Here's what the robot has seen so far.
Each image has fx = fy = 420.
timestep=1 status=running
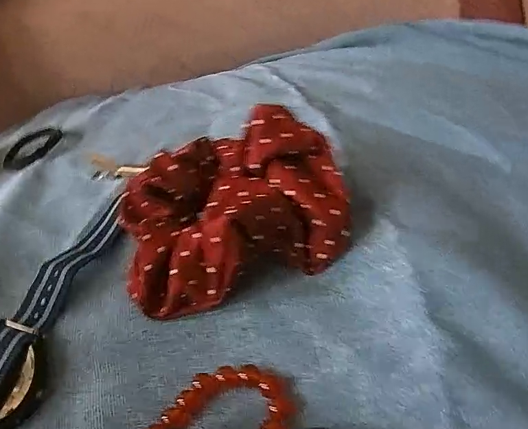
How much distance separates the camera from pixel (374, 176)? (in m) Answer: Roughly 0.188 m from the viewpoint.
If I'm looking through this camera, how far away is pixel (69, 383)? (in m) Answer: It's roughly 0.133 m from the lens.
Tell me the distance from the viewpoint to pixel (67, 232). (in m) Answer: It's about 0.201 m away.
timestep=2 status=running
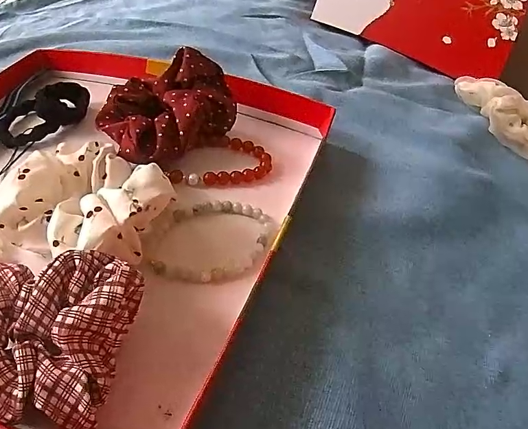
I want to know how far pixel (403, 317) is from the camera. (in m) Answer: 0.206 m from the camera.
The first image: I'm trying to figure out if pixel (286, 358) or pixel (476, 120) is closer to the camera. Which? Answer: I'd say pixel (286, 358).
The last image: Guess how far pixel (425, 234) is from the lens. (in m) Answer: Approximately 0.251 m.
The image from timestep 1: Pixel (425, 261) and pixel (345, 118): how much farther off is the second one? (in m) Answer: The gap is 0.106 m.
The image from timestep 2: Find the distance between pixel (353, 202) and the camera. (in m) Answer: Approximately 0.262 m.
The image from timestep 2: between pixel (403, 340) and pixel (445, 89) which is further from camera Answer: It's pixel (445, 89).
